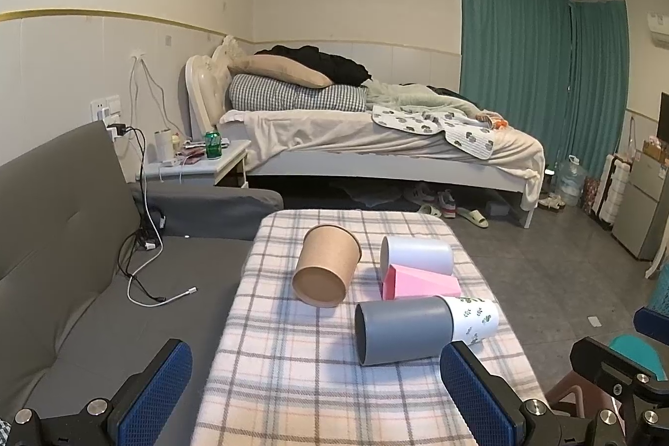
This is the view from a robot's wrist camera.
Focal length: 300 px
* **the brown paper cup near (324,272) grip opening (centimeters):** 7
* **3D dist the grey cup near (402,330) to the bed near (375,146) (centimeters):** 141
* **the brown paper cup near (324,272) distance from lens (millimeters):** 375
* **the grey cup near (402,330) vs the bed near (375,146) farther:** bed
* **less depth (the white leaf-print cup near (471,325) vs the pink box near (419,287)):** white leaf-print cup
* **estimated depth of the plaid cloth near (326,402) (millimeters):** 290
